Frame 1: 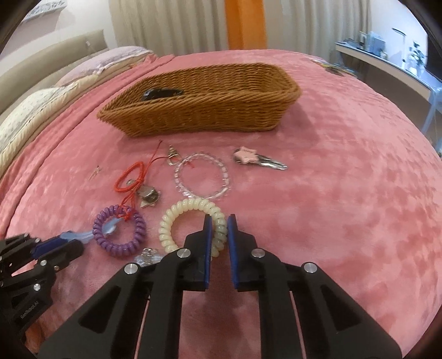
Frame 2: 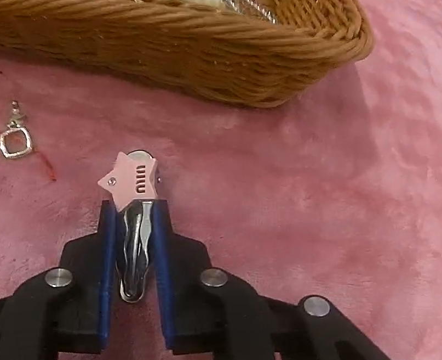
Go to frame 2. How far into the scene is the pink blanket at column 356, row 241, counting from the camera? 14.1 centimeters
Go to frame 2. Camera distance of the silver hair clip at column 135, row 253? 10.7 centimeters
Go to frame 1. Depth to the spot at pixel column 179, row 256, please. 7.5 centimeters
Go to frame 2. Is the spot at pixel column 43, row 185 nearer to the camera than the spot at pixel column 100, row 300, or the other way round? the spot at pixel column 100, row 300
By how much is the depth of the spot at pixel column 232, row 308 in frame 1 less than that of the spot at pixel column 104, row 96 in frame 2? 6.9 centimeters
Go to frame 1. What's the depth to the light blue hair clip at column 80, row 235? 12.0 centimeters
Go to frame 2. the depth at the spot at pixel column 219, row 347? 7.1 centimeters
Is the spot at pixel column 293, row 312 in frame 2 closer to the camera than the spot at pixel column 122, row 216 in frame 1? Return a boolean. true
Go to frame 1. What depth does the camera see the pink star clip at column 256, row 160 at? 16.6 centimeters
